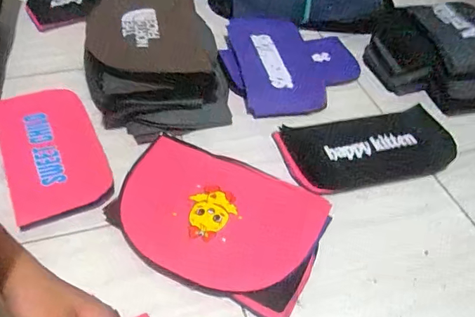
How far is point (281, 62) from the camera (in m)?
0.849
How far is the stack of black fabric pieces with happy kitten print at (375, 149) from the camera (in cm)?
72.5
